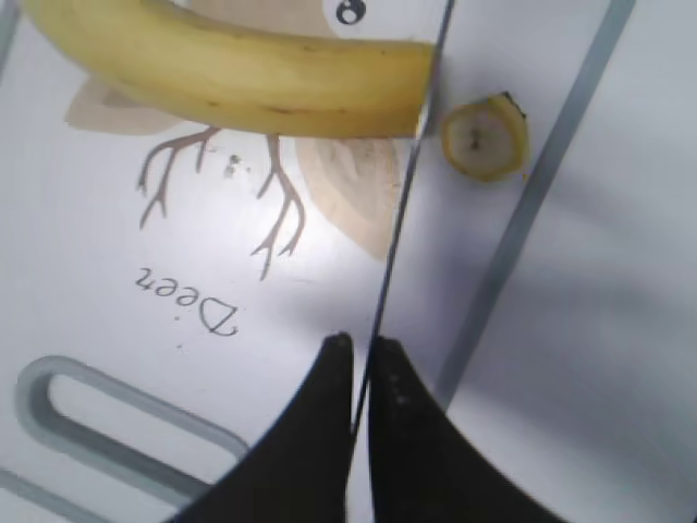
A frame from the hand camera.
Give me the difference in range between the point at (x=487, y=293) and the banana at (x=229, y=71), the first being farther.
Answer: 2in.
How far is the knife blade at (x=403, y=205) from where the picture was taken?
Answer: 9in.
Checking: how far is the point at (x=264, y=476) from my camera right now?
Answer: 3in.
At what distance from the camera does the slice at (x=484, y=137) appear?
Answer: 8in.
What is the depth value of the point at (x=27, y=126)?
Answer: 9in.
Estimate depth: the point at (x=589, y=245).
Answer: 8in.
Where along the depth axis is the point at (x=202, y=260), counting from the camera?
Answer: 9in.
